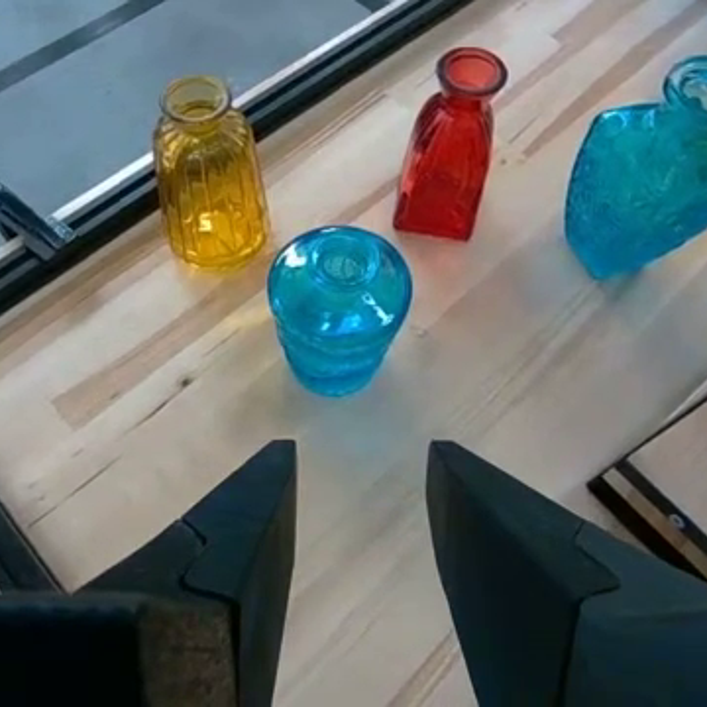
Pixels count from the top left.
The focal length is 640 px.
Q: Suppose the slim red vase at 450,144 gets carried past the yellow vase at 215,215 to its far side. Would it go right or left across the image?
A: Left.
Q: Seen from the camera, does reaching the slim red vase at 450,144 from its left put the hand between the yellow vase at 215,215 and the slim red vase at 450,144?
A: Yes.
